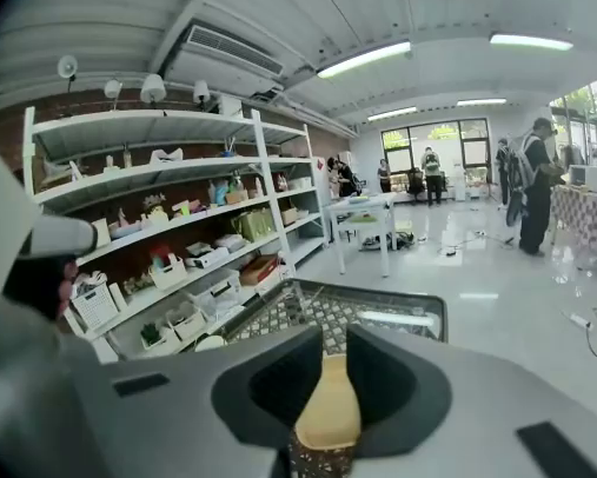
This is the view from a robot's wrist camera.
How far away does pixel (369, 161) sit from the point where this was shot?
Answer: 5317 mm
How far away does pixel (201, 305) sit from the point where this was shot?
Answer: 1306 mm
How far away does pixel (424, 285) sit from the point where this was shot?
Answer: 1383 mm
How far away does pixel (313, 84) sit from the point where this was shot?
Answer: 2686 mm
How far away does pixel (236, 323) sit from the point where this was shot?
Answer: 569 mm
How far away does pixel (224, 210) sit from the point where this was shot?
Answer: 1542 mm
